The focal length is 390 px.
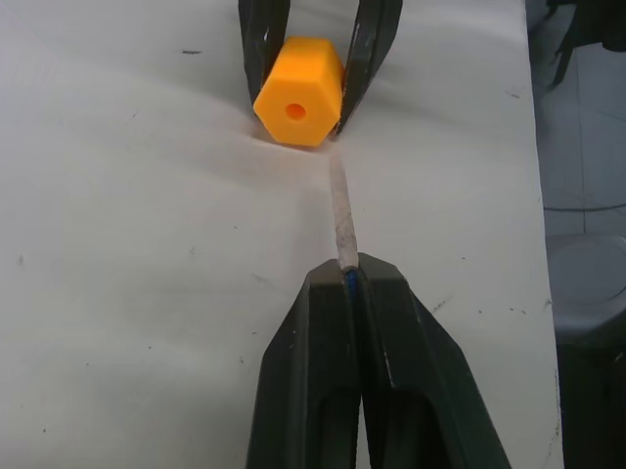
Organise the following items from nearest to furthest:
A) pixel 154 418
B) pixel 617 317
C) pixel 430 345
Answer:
pixel 430 345 < pixel 154 418 < pixel 617 317

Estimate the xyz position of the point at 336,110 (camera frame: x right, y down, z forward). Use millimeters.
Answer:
(8, -44, 140)

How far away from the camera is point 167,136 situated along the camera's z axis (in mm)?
152

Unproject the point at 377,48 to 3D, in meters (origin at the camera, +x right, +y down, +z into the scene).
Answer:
(0.023, -0.068, 0.141)

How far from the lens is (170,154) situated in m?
0.147

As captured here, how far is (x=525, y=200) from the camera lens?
0.157 m

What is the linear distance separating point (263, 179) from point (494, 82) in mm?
137

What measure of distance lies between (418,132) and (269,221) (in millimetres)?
81

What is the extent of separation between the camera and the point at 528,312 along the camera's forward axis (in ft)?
0.426

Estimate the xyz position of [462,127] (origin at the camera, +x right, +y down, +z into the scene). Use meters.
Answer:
(0.068, -0.048, 0.175)

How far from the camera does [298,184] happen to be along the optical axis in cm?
14.7

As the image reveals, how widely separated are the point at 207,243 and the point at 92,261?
0.119ft

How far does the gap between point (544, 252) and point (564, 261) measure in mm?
196

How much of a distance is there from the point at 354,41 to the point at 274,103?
38 millimetres

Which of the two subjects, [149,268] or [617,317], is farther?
[617,317]

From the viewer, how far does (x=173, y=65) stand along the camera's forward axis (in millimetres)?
175

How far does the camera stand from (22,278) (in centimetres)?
11.8

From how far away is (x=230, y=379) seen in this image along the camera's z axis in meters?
0.108

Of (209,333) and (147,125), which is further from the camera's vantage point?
(147,125)

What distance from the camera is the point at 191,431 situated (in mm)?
100

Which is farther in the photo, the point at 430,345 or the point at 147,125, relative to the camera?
the point at 147,125

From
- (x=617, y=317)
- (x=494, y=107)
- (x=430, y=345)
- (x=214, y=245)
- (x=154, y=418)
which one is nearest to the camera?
(x=430, y=345)

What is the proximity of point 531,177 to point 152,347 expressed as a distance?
16.1 cm
